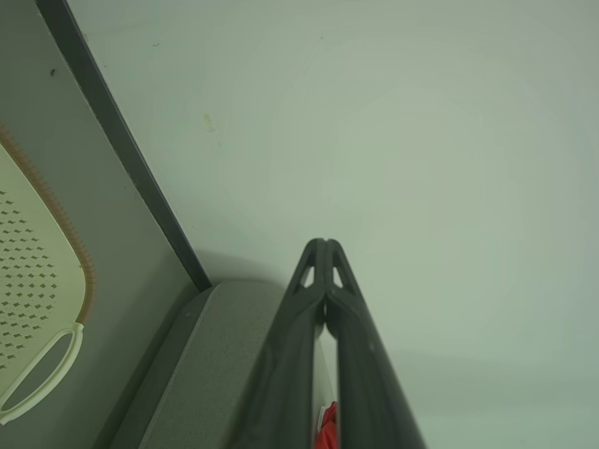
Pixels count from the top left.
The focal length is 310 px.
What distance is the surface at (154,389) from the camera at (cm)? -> About 61.7 cm from the camera.
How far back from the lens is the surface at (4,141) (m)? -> The camera is 0.301 m from the surface at (4,141).
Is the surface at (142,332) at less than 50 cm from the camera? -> No.
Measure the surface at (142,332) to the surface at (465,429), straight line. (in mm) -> It's about 1239 mm.
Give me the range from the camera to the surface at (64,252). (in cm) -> Estimated at 37.4 cm.
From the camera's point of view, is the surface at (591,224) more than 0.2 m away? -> Yes.
